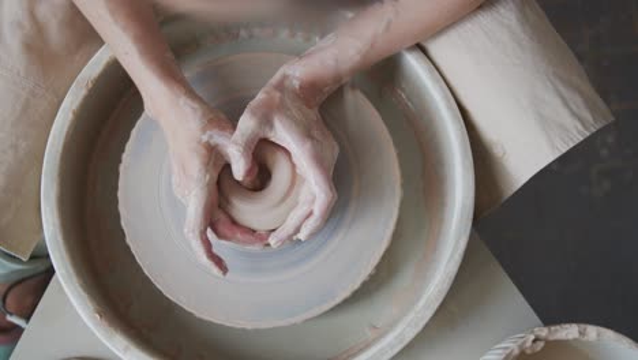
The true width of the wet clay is 85 mm.
